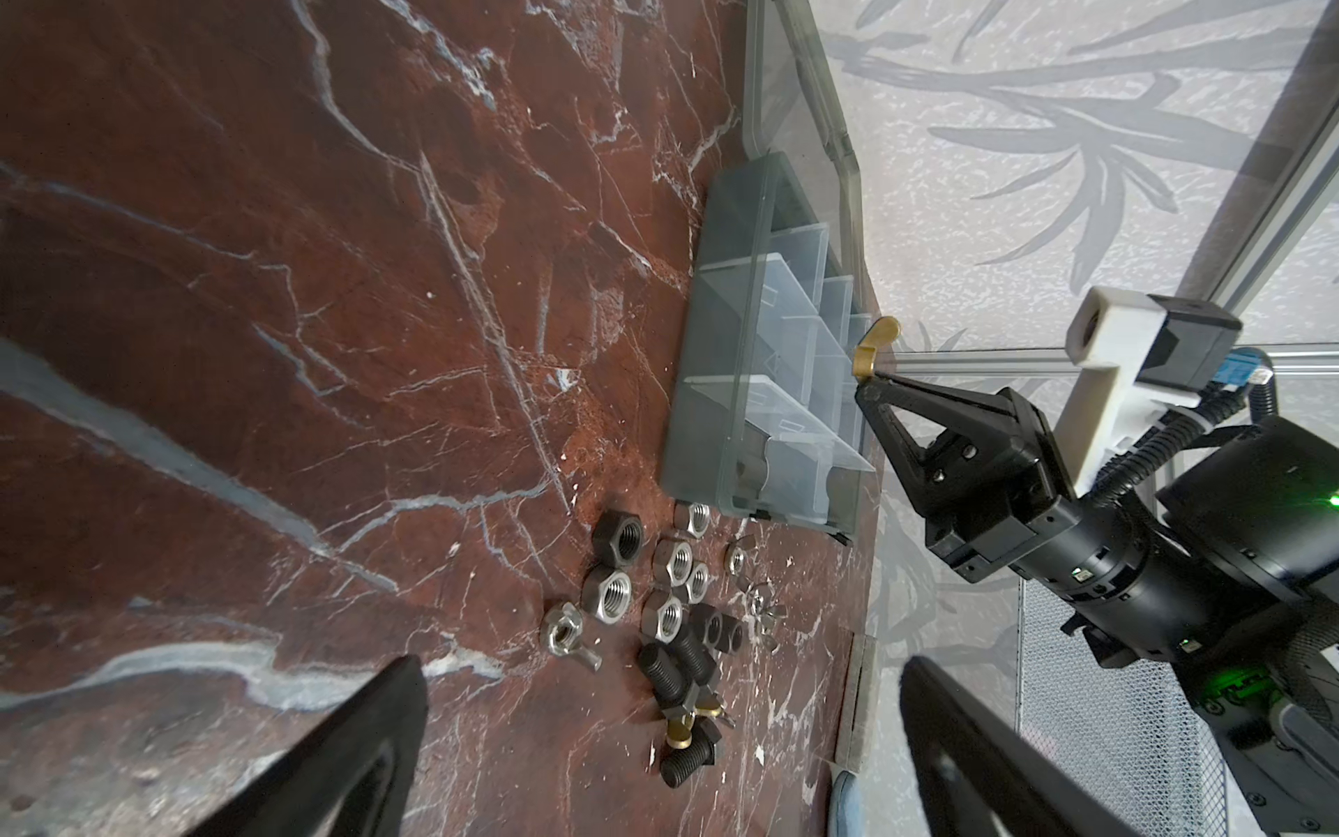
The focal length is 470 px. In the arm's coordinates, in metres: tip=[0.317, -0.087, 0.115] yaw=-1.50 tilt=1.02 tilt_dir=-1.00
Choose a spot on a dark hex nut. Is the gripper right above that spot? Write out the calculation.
Dark hex nut: at (616, 536)
Where the gripper would land: (394, 575)
Error right in the picture ≈ 0.096 m
Error up in the picture ≈ -0.009 m, after correcting for the viewing angle (in raw pixels, the point is above the landing spot)
Picture right, in the arm's axes = (cos(yaw), sin(yaw)) = (cos(-1.50), sin(-1.50)) = (0.071, -0.997)
Picture up, in the arm's axes = (-sin(yaw), cos(yaw)) = (0.997, 0.071)
Move = error right × picture right + error up × picture up = 0.096 × (0.071, -0.997) + (-0.009) × (0.997, 0.071) = (-0.002, -0.096) m
Goal = tip + move = (0.317, -0.087) + (-0.002, -0.096) = (0.315, -0.183) m
Distance to move = √((-0.002)² + (-0.096)²) = 0.096 m
Lined up (within 0.02 m)? 0.096 ≥ 0.02, so no
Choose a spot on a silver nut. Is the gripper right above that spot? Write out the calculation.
Silver nut: at (607, 594)
Where the gripper would land: (394, 575)
Error right in the picture ≈ 0.100 m
Error up in the picture ≈ -0.039 m
Picture right, in the arm's axes = (cos(yaw), sin(yaw)) = (cos(-1.50), sin(-1.50)) = (0.071, -0.997)
Picture up, in the arm's axes = (-sin(yaw), cos(yaw)) = (0.997, 0.071)
Move = error right × picture right + error up × picture up = 0.100 × (0.071, -0.997) + (-0.039) × (0.997, 0.071) = (-0.032, -0.102) m
Goal = tip + move = (0.317, -0.087) + (-0.032, -0.102) = (0.285, -0.189) m
Distance to move = √((-0.032)² + (-0.102)²) = 0.107 m
Lined up (within 0.02 m)? 0.107 ≥ 0.02, so no
